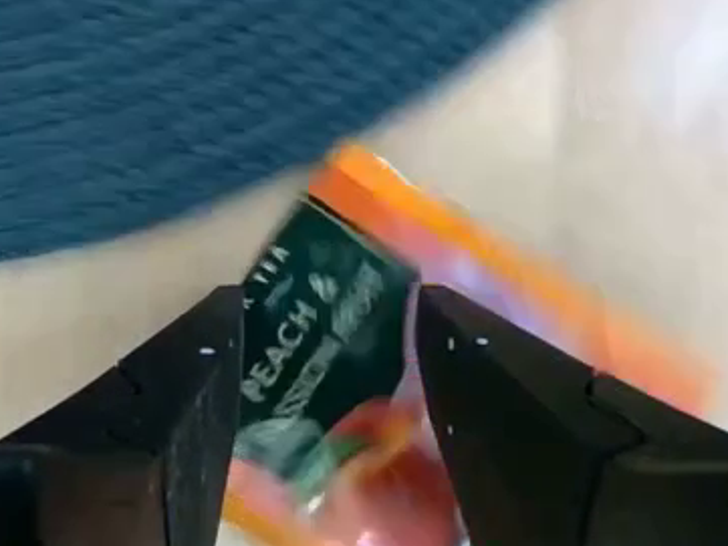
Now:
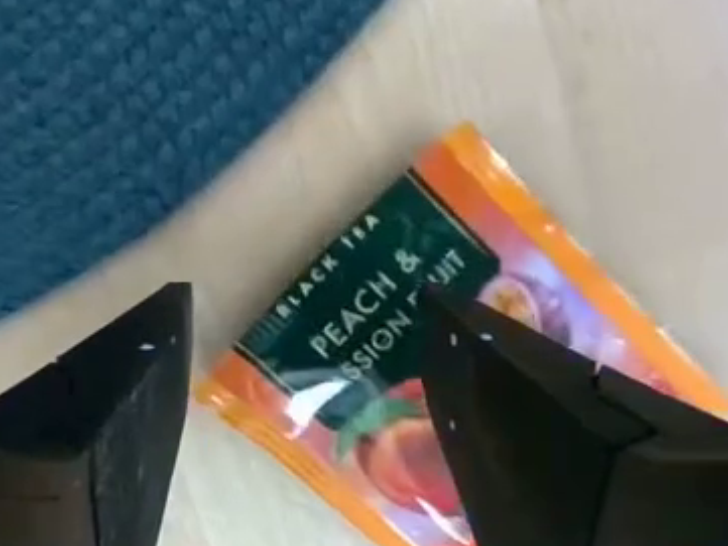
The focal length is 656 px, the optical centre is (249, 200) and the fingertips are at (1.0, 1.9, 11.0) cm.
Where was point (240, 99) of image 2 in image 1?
[262, 138]
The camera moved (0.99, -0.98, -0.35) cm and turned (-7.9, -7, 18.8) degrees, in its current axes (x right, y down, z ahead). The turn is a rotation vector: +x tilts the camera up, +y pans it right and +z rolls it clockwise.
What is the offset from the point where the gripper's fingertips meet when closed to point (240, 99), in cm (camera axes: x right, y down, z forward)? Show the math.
Same point in image 1: (262, 138)
Lens distortion: small
Without the rotation = (262, 138) rotated by (7.9, 7, -18.8) degrees = (306, 31)
Parallax in y = 31 - 99 = -68 px
Pixels from centre = 31 - 200 = -169 px
Depth = (focal length × move down - pixels from centre × move ahead) / parallax = (656 × (-0.98) - (-169) × (-0.35)) / (-68) = (-642.88 - 59.15) / (-68) = -702.03 / (-68) = 10.3 cm
Right of the camera = (x - centre x) × depth / focal length = (240 - 249) × 10.3 / 656 = -0.1 cm
Down from the camera = (y - centre y) × depth / focal length = (99 - 200) × 10.3 / 656 = -1.6 cm
From the fingertips = (right, down, depth) - fingertips = (-0.1, -1.6, 10.3) - (1.0, 1.9, 11.0) = (-1.1, -3.5, -0.7) cm
Between the fingers? no
